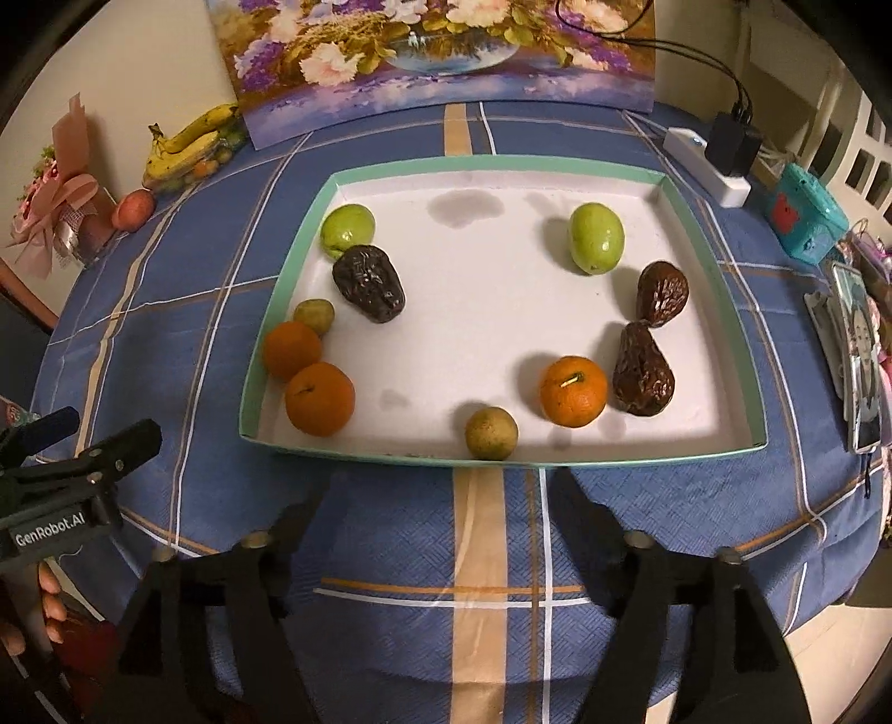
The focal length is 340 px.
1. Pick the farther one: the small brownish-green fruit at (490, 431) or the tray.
the tray
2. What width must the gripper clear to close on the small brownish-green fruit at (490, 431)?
approx. 1.0in
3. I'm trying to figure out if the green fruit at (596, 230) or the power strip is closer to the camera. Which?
the green fruit
